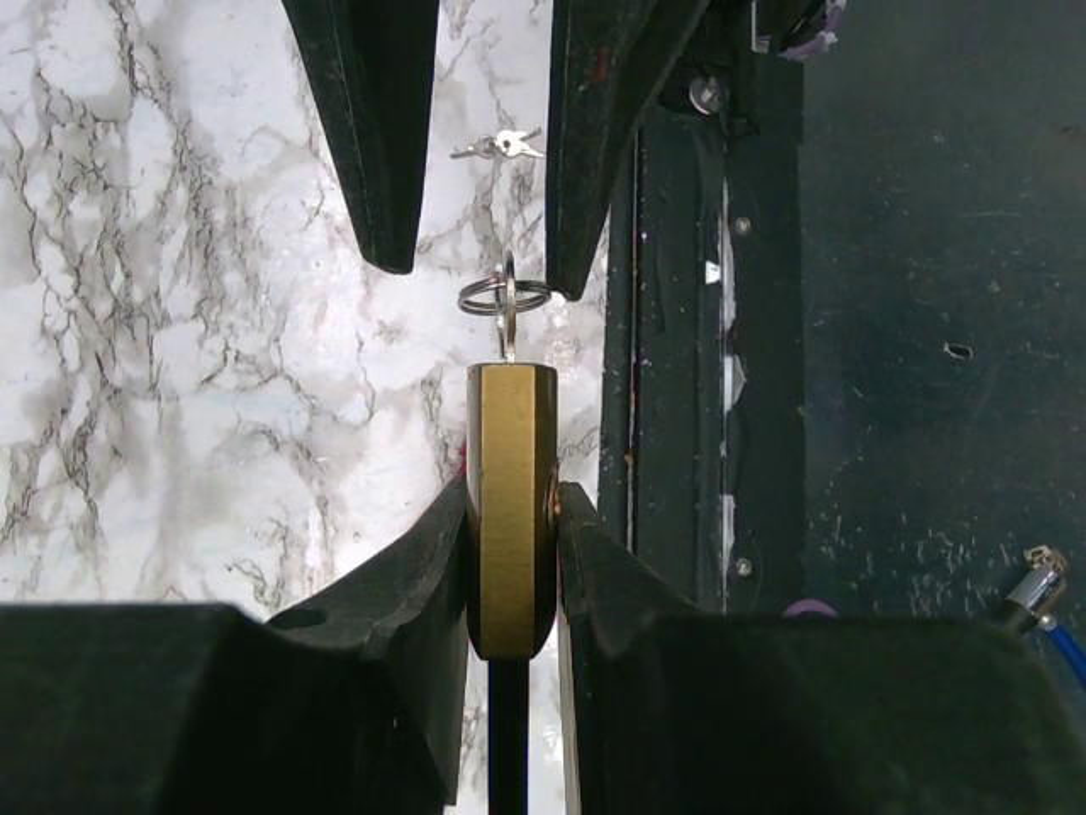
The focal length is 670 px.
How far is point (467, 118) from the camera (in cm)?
44.3
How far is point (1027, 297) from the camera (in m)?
0.527
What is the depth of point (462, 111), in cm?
44.2
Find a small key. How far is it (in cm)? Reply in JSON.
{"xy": [515, 145], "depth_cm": 44.7}
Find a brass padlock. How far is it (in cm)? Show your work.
Pixel: (511, 394)
Endpoints: (468, 459), (556, 457)
Size in the image = sqrt((556 - 468)**2 + (459 - 457)**2) = 88 px
Actual size ~ 1.4 cm
Distance = focal length * actual size / size in the image = 670 * 1.4 / 88 = 10.7 cm
